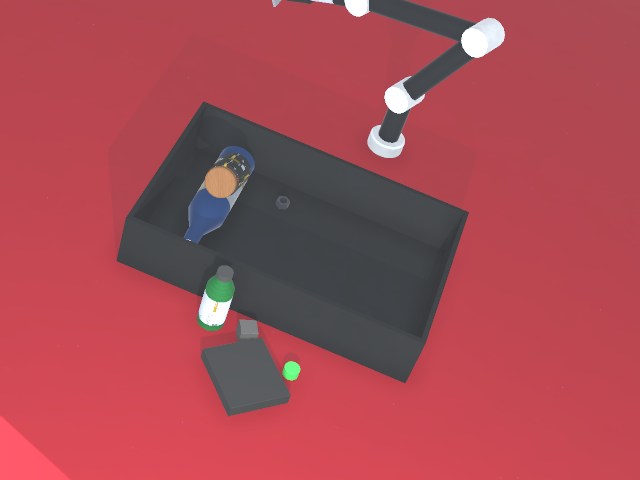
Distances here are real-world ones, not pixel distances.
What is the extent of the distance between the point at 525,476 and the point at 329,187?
73.7cm

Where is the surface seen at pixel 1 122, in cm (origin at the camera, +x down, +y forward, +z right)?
(-24.3, 250.8, -65.8)

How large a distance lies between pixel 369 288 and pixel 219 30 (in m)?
0.840

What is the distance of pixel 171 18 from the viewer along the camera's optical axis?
2.908 m

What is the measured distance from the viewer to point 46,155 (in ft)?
8.122

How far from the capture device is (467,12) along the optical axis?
10.748ft

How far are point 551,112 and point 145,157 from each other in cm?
108.6

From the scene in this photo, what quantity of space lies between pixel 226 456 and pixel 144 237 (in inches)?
17.68

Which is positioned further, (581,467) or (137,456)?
(581,467)

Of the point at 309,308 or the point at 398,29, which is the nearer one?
the point at 309,308

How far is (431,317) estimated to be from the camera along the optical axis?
2.275m

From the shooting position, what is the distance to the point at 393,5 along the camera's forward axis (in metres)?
2.596

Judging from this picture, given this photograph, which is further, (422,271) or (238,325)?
(422,271)

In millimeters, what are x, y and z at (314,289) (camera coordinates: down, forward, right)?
(98, 2409, -11)

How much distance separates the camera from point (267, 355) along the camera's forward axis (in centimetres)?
223.1

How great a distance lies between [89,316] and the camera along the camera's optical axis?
2217 millimetres

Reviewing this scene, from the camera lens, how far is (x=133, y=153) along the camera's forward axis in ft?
8.358
